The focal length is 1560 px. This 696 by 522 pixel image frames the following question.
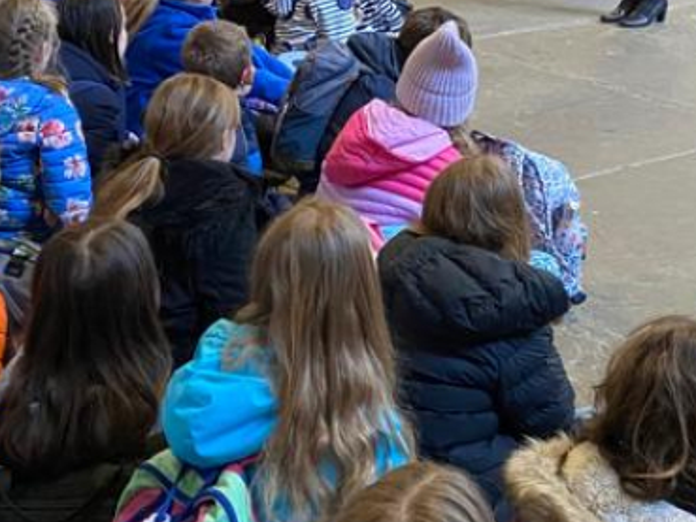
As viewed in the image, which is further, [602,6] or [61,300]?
[602,6]

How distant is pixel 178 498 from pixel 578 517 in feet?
2.65

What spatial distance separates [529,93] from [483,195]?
12.6ft

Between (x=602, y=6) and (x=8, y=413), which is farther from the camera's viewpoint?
(x=602, y=6)

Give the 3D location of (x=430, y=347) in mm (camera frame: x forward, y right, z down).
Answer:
(3153, 167, 174)

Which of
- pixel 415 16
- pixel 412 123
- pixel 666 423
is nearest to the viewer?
pixel 666 423

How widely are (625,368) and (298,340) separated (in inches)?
24.5

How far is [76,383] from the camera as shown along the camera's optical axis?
2.91 metres

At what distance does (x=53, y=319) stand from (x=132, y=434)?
0.26 metres

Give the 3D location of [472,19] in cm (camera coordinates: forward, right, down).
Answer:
(823, 66, -128)

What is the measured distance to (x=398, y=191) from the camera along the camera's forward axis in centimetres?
427

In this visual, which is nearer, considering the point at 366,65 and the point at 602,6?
the point at 366,65

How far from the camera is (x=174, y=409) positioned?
2670 mm

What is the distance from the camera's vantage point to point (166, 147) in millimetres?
3921

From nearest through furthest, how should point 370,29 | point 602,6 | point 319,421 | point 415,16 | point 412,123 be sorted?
1. point 319,421
2. point 412,123
3. point 415,16
4. point 370,29
5. point 602,6

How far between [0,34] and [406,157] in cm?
121

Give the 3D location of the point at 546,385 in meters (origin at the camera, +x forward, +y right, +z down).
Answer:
(3.21, 0.41, 0.25)

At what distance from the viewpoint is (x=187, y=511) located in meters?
2.65

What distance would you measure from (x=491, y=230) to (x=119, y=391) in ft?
2.76

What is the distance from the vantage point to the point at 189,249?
12.4 ft

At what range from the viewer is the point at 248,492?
8.66ft

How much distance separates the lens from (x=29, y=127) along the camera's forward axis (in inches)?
170

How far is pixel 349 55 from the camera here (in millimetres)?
5268
